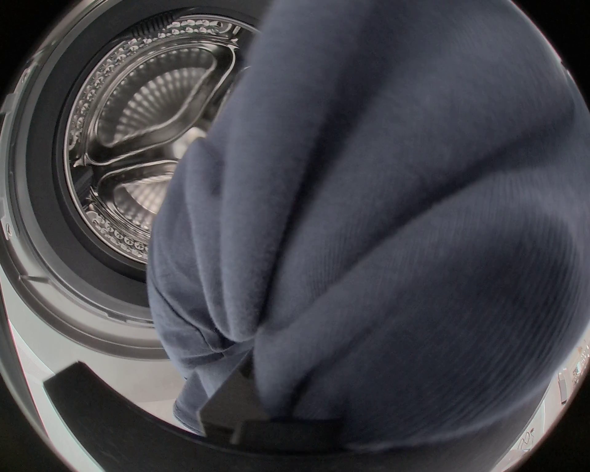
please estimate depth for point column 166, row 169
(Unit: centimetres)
27.1

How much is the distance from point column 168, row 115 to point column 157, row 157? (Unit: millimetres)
90

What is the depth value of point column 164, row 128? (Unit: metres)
0.221

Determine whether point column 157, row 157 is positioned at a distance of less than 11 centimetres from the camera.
No.

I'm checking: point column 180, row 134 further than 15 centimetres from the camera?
Yes.

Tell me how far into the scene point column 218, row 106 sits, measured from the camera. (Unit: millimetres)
258

